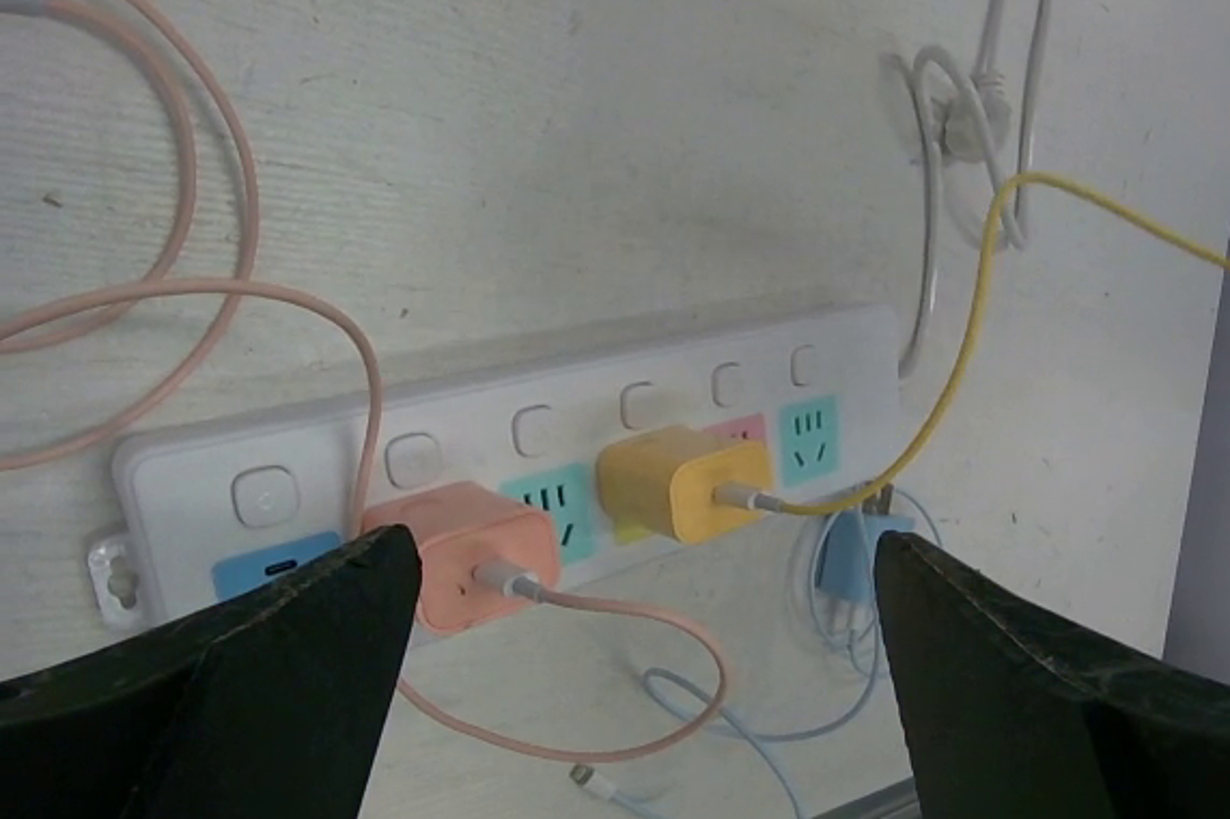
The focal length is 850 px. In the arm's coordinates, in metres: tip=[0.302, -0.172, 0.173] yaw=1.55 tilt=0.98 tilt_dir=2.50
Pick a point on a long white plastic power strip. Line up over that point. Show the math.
Long white plastic power strip: at (231, 501)
Going straight down, the gripper lands at: (378, 466)
Error right in the picture ≈ -0.039 m
Error up in the picture ≈ -0.005 m
Picture right, in the arm's axes = (cos(yaw), sin(yaw)) = (cos(1.55), sin(1.55)) = (0.021, 1.000)
Picture up, in the arm's axes = (-sin(yaw), cos(yaw)) = (-1.000, 0.021)
Move = error right × picture right + error up × picture up = -0.039 × (0.021, 1.000) + (-0.005) × (-1.000, 0.021) = (0.004, -0.039) m
New position = tip + move = (0.302, -0.172) + (0.004, -0.039) = (0.306, -0.211) m
Distance to move = √(0.004² + (-0.039)²) = 0.039 m
Lined up before the move (within 0.02 m)? 0.039 ≥ 0.02, so no
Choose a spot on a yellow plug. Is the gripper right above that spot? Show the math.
Yellow plug: at (658, 477)
Going straight down, the gripper lands at: (378, 466)
Error right in the picture ≈ 0.074 m
Error up in the picture ≈ -0.006 m
Picture right, in the arm's axes = (cos(yaw), sin(yaw)) = (cos(1.55), sin(1.55)) = (0.021, 1.000)
Picture up, in the arm's axes = (-sin(yaw), cos(yaw)) = (-1.000, 0.021)
Move = error right × picture right + error up × picture up = 0.074 × (0.021, 1.000) + (-0.006) × (-1.000, 0.021) = (0.008, 0.074) m
New position = tip + move = (0.302, -0.172) + (0.008, 0.074) = (0.310, -0.098) m
Distance to move = √(0.008² + 0.074²) = 0.074 m
Lined up (within 0.02 m)? 0.074 ≥ 0.02, so no
